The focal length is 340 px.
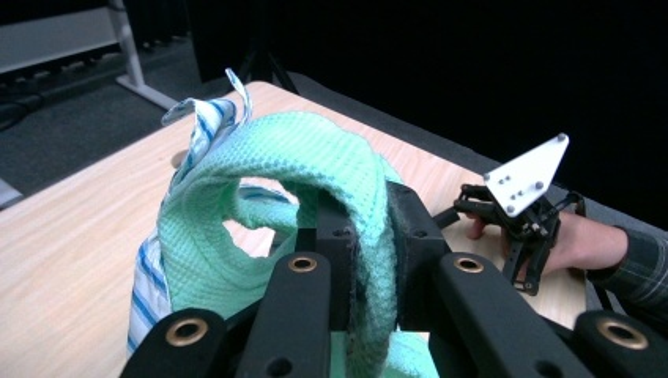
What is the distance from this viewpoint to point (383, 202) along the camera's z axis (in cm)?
9.5

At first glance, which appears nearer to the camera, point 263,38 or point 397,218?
point 397,218

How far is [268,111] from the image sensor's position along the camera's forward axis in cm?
58.5

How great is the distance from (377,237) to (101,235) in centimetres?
38.5

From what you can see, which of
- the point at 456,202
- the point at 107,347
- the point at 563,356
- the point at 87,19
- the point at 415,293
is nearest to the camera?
the point at 563,356

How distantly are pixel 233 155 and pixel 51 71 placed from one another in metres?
2.24

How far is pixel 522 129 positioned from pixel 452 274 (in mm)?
1211

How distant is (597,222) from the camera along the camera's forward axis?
37.2 centimetres

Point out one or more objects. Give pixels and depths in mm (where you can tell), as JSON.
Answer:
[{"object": "striped cloth", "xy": [205, 118]}, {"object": "green cloth", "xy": [290, 158], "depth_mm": 92}]

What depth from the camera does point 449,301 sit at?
64 millimetres

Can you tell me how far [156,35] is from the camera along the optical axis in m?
2.10

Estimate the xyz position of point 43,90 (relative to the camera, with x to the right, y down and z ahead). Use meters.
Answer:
(-1.419, -0.482, 1.655)

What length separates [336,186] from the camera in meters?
0.09

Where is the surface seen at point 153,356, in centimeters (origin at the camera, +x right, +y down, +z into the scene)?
(-2.7, 2.5, 5.0)

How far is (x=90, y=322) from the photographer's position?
0.30 metres

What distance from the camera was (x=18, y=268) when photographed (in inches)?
12.89

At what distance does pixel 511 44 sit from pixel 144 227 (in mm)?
1070

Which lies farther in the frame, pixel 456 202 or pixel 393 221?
pixel 456 202
